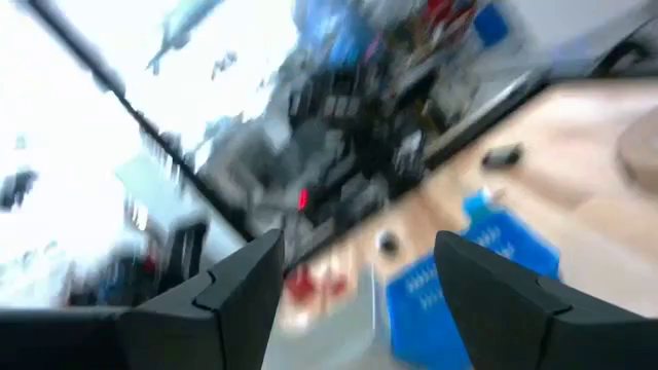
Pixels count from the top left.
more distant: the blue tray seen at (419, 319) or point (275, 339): point (275, 339)
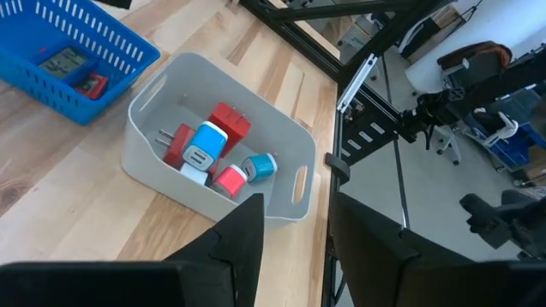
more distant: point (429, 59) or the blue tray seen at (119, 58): point (429, 59)
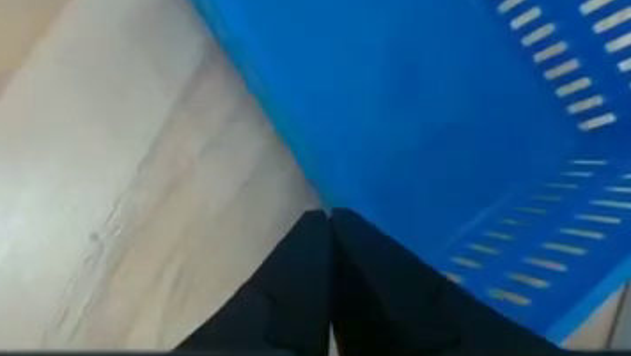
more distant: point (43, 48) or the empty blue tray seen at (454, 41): empty blue tray seen at (454, 41)
